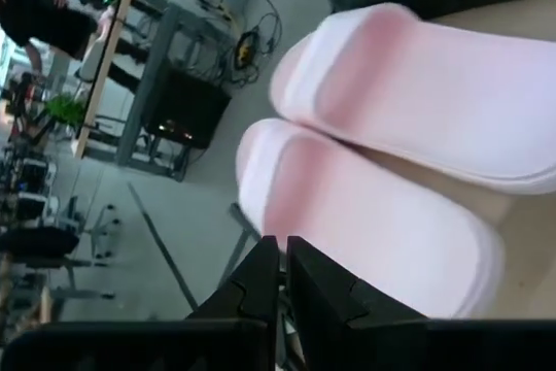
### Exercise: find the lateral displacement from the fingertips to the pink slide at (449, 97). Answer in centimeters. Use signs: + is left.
-11.0

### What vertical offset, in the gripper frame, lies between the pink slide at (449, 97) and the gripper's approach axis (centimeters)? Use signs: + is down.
-3.9

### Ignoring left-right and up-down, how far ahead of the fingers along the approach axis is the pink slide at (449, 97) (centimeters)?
10.9

